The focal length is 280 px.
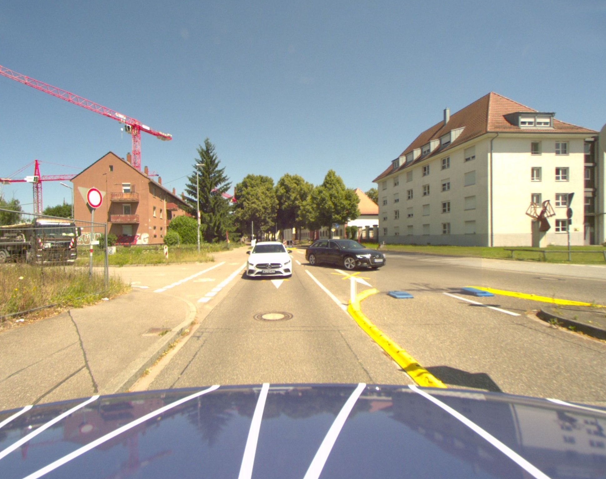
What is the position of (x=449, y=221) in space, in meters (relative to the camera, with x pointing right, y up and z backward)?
(17.48, 2.14, -37.52)

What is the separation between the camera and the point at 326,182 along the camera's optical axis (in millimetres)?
41084

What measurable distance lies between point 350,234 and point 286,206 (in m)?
16.6

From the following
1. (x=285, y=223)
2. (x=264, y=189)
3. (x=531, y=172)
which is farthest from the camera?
(x=285, y=223)

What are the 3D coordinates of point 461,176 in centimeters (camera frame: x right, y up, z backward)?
(1772, 719, -3537)

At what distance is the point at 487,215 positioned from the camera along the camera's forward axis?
105ft

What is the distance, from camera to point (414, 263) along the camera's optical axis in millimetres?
7625

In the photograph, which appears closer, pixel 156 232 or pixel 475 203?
pixel 475 203

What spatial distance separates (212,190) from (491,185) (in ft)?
121

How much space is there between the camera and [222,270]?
1507 cm

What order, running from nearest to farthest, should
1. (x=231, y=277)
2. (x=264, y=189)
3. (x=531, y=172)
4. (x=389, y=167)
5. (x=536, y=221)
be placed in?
(x=231, y=277) < (x=536, y=221) < (x=531, y=172) < (x=389, y=167) < (x=264, y=189)

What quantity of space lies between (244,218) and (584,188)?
48774mm

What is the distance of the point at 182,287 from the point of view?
32.2 ft

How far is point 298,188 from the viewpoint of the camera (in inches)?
2694

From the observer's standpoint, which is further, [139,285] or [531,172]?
[531,172]

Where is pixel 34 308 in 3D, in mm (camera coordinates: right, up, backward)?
(-5152, -1322, -4789)

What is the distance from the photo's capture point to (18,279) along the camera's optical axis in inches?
195

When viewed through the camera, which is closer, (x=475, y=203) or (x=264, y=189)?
(x=475, y=203)

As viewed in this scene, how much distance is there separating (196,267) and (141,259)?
440 centimetres

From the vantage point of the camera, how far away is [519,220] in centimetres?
3216

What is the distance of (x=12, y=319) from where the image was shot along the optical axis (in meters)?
4.33

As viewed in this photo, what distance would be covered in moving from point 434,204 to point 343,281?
33.6 metres

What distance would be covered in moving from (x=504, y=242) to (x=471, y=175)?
7902 millimetres
